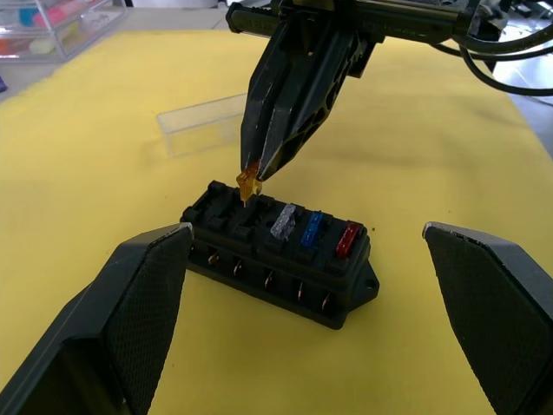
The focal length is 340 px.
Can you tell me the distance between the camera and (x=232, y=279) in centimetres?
17.4

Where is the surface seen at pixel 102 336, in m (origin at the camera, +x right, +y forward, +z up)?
(-0.029, 0.056, -0.021)

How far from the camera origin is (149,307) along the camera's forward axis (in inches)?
2.81

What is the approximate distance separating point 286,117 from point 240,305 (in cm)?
9.7

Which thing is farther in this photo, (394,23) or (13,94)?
(13,94)

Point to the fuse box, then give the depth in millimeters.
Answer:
[281,264], 157 millimeters

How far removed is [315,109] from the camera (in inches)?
5.31

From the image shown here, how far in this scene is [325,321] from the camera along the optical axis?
158 millimetres

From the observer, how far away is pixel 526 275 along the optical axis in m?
0.067

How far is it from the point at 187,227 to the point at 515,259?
0.268ft

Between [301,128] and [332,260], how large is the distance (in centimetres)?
5.8

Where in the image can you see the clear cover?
[203,126]

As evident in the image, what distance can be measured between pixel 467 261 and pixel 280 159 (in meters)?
0.083

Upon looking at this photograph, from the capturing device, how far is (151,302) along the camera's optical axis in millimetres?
72

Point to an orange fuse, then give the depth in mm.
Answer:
(249,184), 148 mm

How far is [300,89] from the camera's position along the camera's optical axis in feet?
0.438

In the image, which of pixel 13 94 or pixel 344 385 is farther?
pixel 13 94

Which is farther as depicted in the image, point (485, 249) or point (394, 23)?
point (394, 23)

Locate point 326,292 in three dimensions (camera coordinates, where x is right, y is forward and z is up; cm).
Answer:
(2.2, 15.2, -3.7)

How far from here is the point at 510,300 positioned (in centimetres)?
6.6

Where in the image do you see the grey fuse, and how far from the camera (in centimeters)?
(283, 221), 16.3 centimeters
